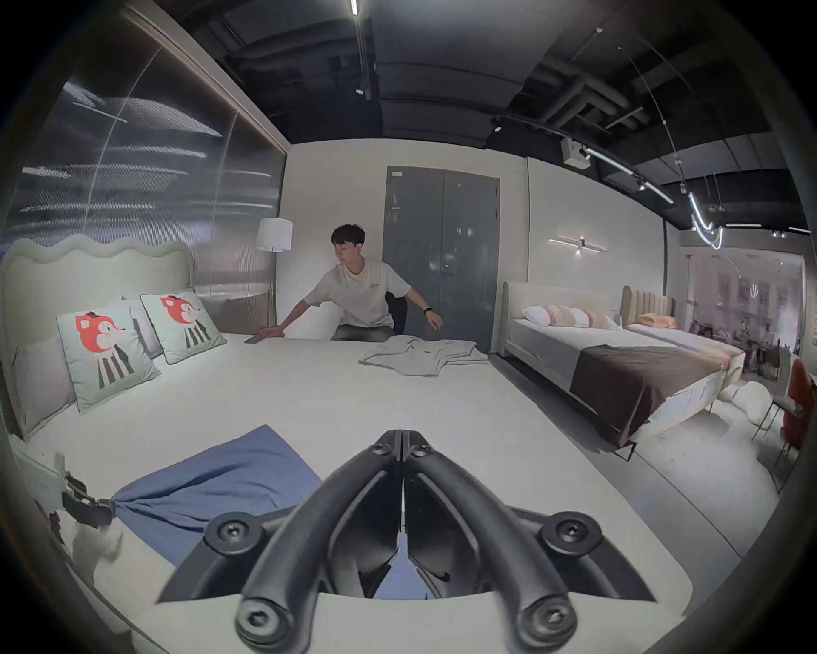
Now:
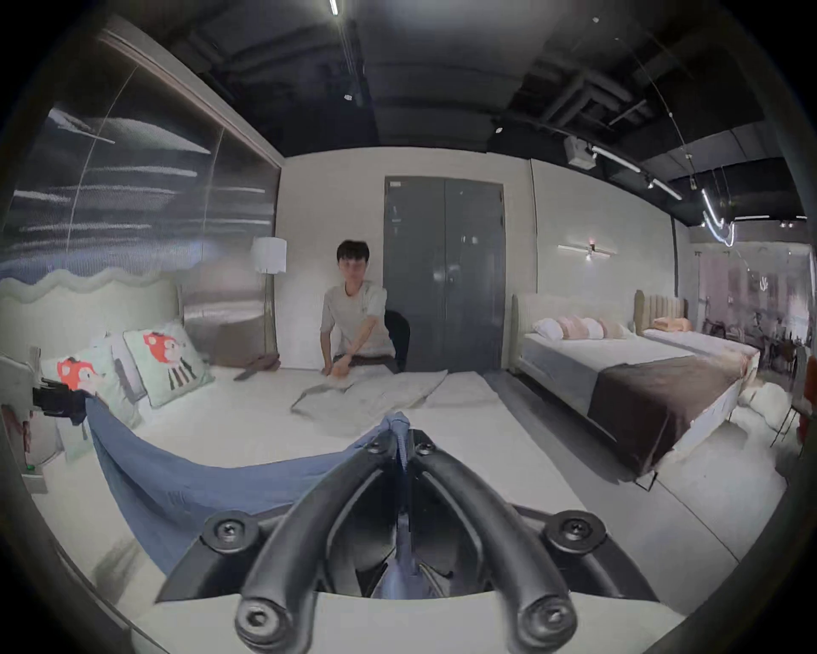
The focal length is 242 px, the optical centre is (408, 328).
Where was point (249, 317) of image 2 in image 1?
[252, 295]
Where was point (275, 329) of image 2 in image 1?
[276, 308]
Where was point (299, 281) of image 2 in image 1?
[300, 264]
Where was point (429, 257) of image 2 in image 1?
[426, 246]
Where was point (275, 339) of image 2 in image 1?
[275, 316]
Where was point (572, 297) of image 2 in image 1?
[560, 288]
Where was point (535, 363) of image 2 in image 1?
[522, 346]
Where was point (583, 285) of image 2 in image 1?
[571, 278]
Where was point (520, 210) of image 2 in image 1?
[514, 205]
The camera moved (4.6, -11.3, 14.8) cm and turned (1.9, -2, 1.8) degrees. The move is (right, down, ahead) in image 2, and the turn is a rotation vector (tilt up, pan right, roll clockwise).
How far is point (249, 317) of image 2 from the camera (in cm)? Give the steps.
Match in image 1: (252, 295)
Lens distortion: too large to triangulate
Estimated depth ≈ 216.9 cm
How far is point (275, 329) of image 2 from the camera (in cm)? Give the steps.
Match in image 1: (276, 308)
Lens distortion: too large to triangulate
Estimated depth ≈ 268.4 cm
